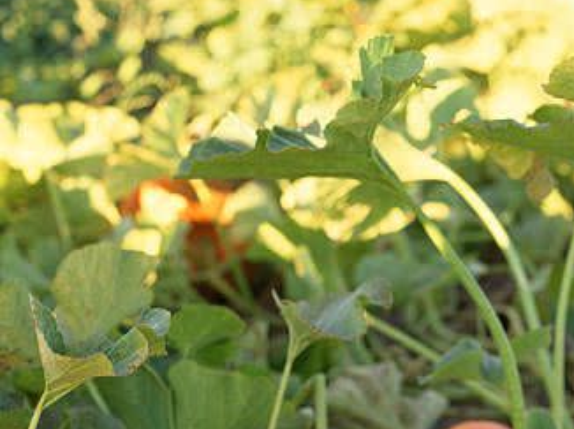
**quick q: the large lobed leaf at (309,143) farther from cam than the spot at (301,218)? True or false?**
false

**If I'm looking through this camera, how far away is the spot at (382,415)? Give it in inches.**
100.2 in

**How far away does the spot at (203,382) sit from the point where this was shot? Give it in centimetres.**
209.7 cm

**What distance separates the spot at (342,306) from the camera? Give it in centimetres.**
206.5 cm

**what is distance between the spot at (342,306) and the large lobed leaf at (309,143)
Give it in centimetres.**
16.9 cm

